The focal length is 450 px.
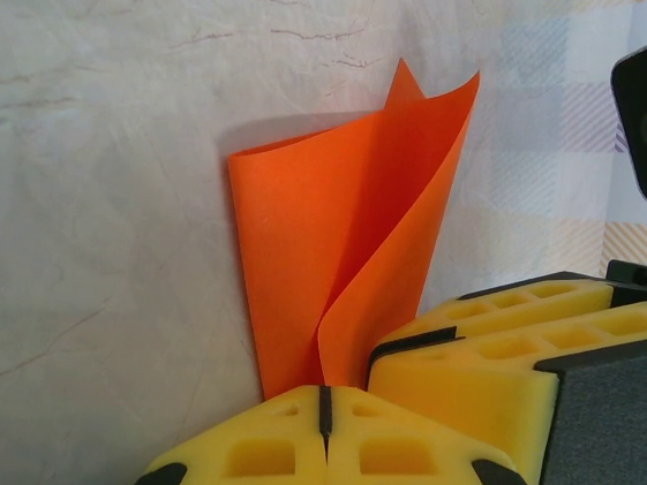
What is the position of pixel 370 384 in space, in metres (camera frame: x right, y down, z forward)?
(0.011, 0.032, 0.102)

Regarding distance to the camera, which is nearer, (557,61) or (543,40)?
(543,40)

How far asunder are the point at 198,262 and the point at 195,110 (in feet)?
0.076

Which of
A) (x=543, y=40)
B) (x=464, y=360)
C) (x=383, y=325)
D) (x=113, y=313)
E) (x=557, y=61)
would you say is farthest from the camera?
(x=557, y=61)

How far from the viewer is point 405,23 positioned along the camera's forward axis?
111 millimetres

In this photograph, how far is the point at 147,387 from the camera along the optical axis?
0.066 m

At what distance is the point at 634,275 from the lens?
0.131 meters

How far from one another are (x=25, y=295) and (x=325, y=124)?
0.061 m

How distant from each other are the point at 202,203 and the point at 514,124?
0.547 ft

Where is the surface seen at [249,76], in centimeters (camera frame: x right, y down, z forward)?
(-1.2, -2.7, 7.4)

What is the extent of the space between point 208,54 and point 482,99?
0.121 meters

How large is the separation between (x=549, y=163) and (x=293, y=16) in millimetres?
222

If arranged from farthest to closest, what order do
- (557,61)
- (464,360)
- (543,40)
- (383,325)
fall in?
(557,61), (543,40), (383,325), (464,360)

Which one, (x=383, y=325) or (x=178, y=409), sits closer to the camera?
(x=178, y=409)

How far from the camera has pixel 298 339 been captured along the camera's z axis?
89 mm

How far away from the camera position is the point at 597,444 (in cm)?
7.5

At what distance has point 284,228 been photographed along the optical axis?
81mm

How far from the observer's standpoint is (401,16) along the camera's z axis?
0.360 feet

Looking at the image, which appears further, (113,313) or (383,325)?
(383,325)

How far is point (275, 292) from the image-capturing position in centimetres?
8.2

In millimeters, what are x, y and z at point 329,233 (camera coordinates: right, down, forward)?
(1, -2, 91)

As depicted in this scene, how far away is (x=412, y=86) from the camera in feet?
0.378

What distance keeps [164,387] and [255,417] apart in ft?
0.053
